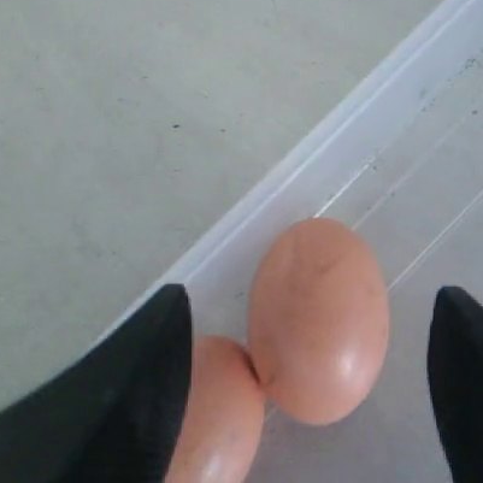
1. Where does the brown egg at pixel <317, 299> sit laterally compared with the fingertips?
Right by 1 mm
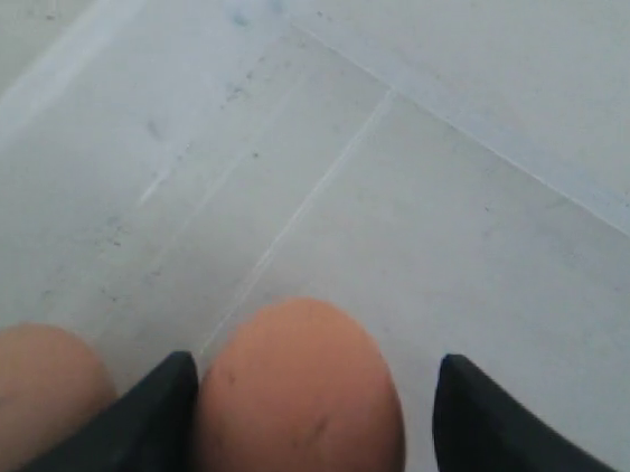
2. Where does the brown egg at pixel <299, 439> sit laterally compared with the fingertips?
Left by 4 mm
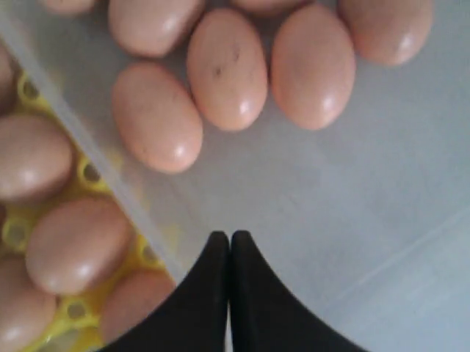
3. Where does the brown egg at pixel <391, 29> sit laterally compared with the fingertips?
Right by 76 mm
